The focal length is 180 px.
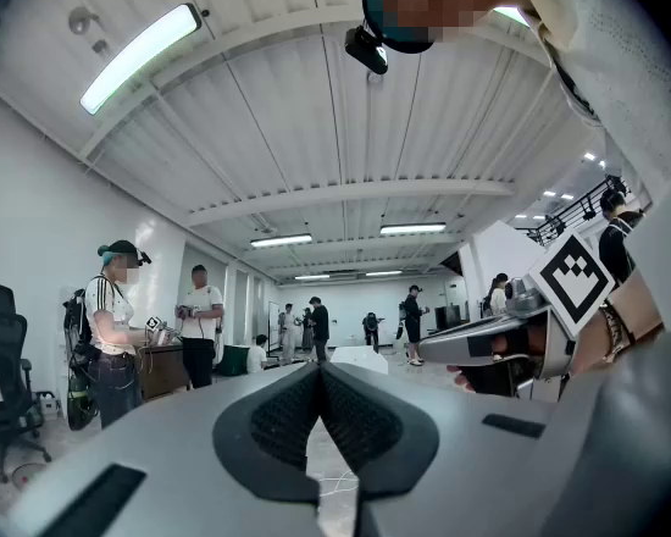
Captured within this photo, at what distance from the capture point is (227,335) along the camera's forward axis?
363.9 cm

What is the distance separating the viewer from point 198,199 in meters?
2.215

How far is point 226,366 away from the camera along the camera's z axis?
9.957 ft

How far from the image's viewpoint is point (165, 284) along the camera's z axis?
209.4cm

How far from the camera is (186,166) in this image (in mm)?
1652

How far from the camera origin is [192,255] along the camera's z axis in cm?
274.3

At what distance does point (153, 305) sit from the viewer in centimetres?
185.5
